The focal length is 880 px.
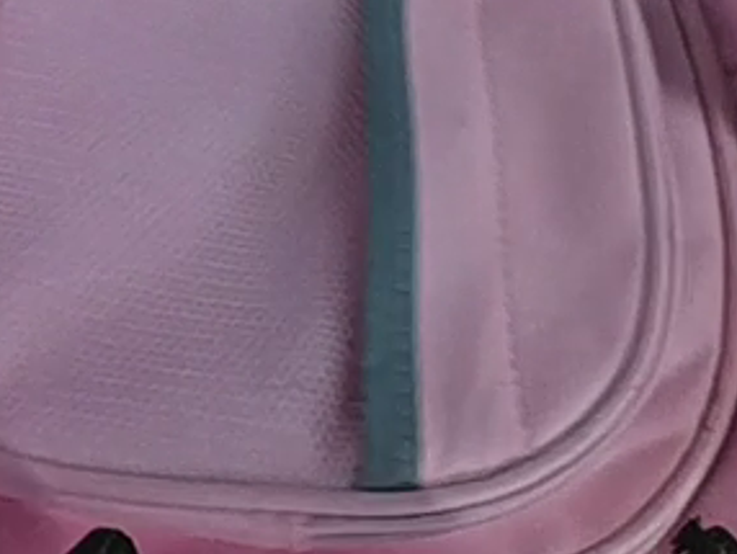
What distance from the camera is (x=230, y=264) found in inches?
6.52

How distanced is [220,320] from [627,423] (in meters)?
0.080

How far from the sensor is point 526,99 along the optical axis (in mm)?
185

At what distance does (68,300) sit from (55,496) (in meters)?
0.036

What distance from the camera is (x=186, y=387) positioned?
0.154 meters

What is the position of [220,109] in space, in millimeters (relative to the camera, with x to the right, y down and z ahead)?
(-31, -35, 180)

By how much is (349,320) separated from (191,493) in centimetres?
4.3

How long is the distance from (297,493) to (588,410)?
0.055 meters

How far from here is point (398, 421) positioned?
15.3 centimetres

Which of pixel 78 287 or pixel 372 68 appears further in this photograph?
pixel 372 68

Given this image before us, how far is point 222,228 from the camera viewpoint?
0.169 m

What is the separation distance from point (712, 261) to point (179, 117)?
119 millimetres

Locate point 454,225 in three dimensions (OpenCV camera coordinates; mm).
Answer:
(17, -10, 171)

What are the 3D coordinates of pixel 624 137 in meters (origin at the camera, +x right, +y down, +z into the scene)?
(0.056, -0.029, 0.183)

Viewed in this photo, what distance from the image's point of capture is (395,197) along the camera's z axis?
17.2cm

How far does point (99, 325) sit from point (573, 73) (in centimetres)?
11.4

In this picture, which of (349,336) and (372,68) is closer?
(349,336)

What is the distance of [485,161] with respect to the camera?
177 millimetres

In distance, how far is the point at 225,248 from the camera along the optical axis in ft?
0.547

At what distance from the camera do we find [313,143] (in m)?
0.180

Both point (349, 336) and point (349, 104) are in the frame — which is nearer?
point (349, 336)
